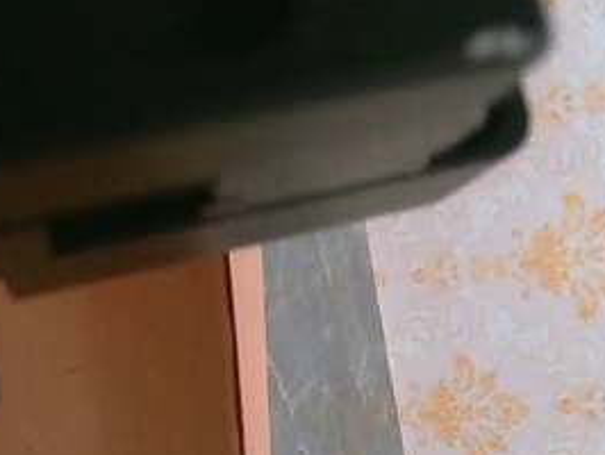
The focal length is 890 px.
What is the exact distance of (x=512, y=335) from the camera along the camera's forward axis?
434mm

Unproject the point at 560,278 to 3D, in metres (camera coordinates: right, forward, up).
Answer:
(0.121, 0.421, -0.025)

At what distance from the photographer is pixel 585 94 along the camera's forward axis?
0.407 m

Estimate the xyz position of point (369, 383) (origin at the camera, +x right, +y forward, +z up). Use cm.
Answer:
(3.2, 42.2, -7.5)

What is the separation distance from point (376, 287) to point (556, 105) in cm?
12.2

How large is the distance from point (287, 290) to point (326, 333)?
0.127ft

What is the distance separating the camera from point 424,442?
1.502ft

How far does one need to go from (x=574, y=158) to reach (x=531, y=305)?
0.072m

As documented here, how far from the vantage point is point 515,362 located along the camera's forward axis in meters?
0.435

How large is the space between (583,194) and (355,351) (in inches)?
4.97

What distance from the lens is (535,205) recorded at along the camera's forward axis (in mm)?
422

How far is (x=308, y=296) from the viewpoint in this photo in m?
0.371

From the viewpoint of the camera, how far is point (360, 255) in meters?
0.434

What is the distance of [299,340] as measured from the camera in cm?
35.8

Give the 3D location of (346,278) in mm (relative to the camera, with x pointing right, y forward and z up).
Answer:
(20, 414, -24)

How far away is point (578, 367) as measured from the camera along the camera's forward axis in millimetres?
424
